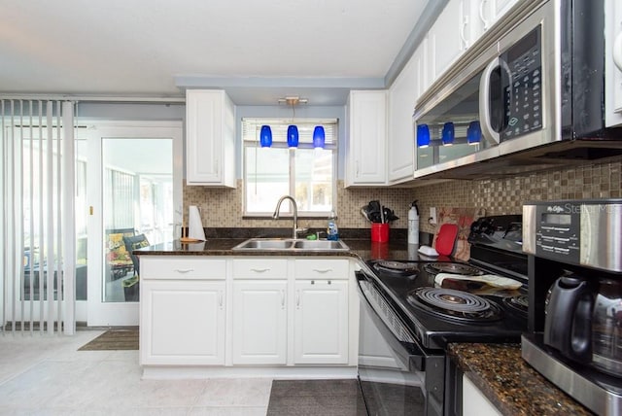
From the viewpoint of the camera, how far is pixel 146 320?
1.86 meters

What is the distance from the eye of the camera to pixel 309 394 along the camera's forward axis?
175 cm

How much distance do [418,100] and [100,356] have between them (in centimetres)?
296

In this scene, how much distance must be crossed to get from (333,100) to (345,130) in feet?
0.94

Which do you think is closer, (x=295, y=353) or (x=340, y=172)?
(x=295, y=353)

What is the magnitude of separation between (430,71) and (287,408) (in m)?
2.09

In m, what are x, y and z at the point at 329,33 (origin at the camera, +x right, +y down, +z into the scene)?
(0.11, -1.05, 1.64)

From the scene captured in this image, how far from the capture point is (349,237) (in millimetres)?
2539

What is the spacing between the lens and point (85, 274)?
8.95ft

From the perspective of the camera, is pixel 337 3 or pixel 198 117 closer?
pixel 337 3

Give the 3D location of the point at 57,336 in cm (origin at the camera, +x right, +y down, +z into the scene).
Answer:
(-232, 118, 248)

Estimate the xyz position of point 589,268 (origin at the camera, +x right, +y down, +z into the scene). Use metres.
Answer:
(0.50, 0.11, 0.49)

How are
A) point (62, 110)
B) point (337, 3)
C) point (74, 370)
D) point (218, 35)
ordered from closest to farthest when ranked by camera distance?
point (337, 3) → point (218, 35) → point (74, 370) → point (62, 110)

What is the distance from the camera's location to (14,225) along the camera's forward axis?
2471 mm

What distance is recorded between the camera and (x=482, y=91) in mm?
838

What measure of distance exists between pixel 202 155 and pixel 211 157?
7 cm

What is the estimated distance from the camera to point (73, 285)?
2.50m

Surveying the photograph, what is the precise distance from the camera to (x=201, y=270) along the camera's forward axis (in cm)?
186

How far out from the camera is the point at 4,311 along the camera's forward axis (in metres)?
2.49

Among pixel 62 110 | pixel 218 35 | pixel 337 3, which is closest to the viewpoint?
pixel 337 3

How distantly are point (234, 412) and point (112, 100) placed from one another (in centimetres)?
280

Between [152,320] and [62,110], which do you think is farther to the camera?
[62,110]

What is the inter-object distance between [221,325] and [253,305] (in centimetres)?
26
